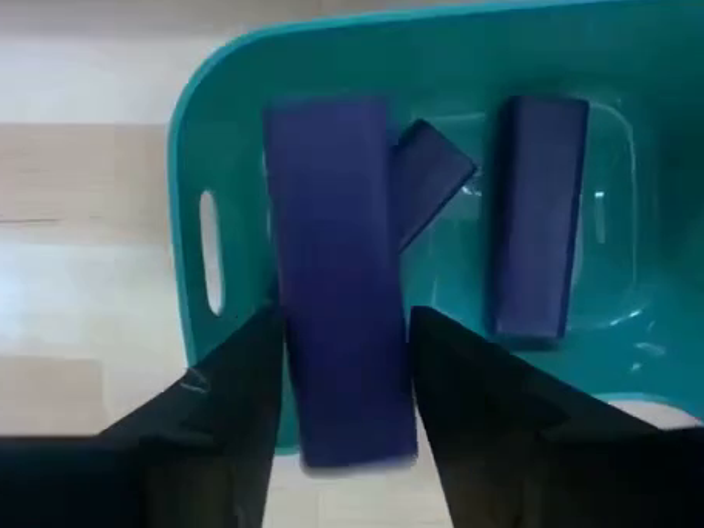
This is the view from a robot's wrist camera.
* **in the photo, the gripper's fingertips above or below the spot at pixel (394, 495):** above
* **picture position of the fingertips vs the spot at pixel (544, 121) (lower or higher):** lower
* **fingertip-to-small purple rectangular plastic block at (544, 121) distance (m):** 0.100
